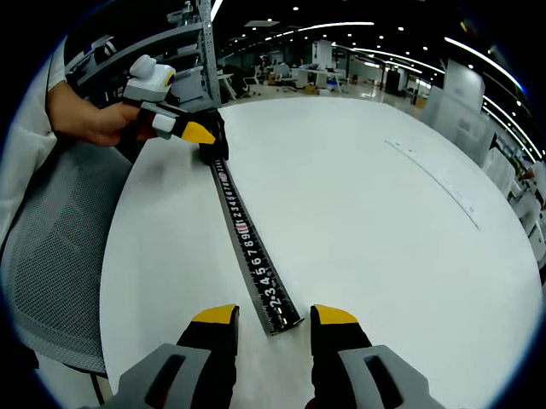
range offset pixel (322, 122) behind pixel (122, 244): 194 millimeters
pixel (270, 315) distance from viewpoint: 119 millimeters
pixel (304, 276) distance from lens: 150 millimeters
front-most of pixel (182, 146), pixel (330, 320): Pixel (330, 320)
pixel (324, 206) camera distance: 199 millimeters
